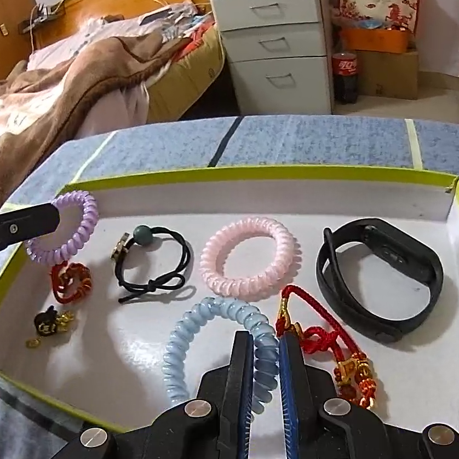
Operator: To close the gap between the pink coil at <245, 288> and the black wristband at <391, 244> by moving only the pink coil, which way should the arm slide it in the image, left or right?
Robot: right
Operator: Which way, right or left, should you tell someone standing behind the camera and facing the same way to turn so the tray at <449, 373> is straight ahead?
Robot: right
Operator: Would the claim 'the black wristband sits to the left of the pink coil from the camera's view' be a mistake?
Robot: yes
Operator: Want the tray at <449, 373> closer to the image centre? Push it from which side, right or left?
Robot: right
